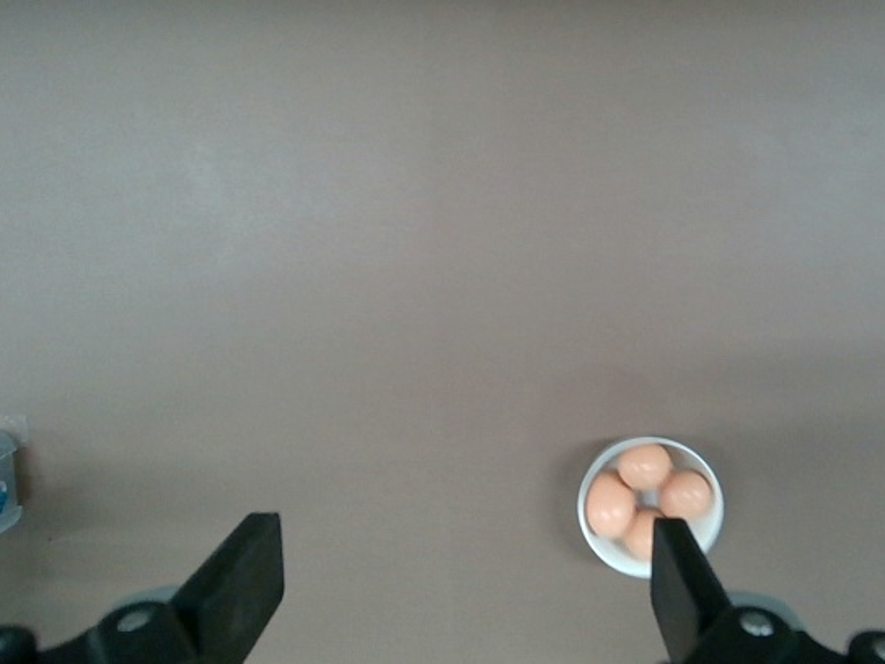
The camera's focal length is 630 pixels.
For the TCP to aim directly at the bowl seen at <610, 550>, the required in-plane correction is 9.6 cm right and 19.3 cm down.
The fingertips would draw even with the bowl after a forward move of 34.8 cm.
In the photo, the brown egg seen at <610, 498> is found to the right of the gripper.
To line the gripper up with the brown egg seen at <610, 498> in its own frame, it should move 9.5 cm right and 14.6 cm down.
